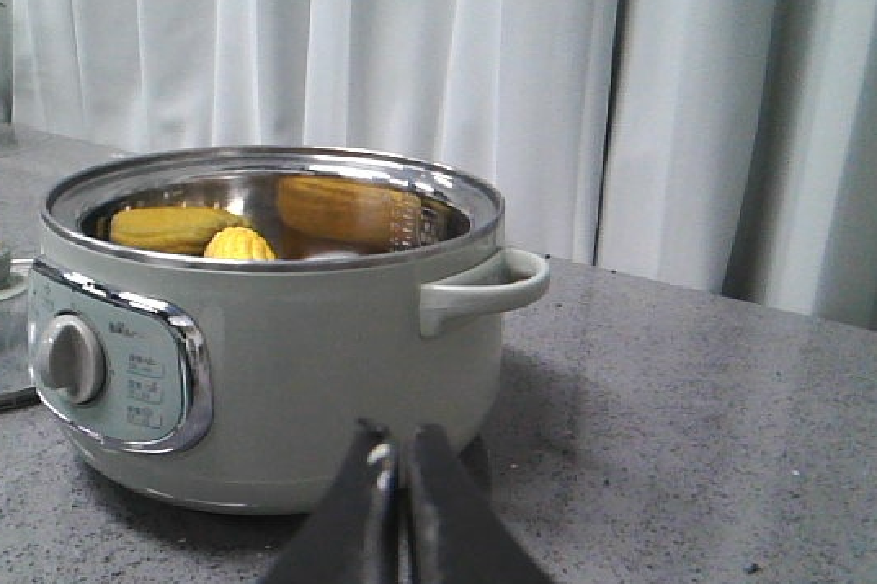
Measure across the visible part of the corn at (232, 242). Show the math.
Physical size ~ 3.5 cm
Endpoints: (210, 242), (267, 244)
Apparent size = sqrt((267 - 210)**2 + (244 - 242)**2) = 57 px
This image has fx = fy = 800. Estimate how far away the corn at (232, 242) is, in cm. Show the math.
Depth = focal length * physical size / apparent size = 800 * 3.5 / 57 = 49.1 cm
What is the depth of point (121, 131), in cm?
114.6
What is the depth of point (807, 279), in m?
0.655
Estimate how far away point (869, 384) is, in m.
0.545
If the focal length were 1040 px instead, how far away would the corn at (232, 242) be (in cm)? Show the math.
Depth = focal length * physical size / apparent size = 1040 * 3.5 / 57 = 63.9 cm
